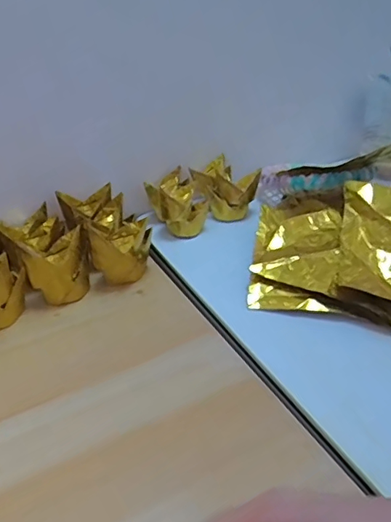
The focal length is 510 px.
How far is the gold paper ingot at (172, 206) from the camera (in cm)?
56.5
